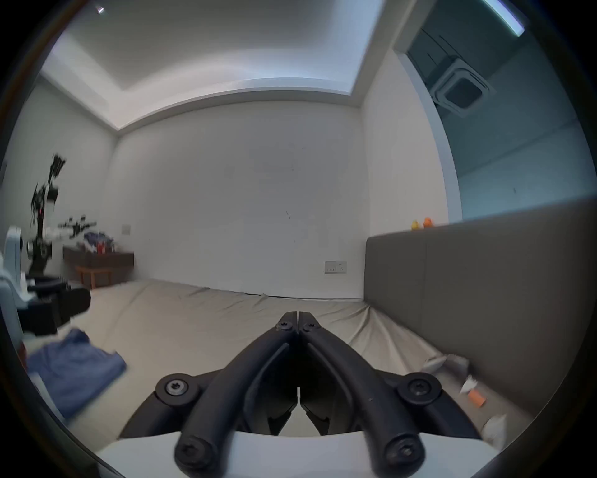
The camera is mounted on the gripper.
Q1. Is point x=352, y=238 in front of point x=387, y=294, as seen from the camera? Write 1 for yes and 0 for no.
A1. 0

Q2. Is point x=294, y=119 less than 2.3 meters from the camera? Write 1 for yes and 0 for no.
A2. 1

Q3. which one closer to camera, point x=386, y=236 or point x=200, y=190?
A3. point x=386, y=236

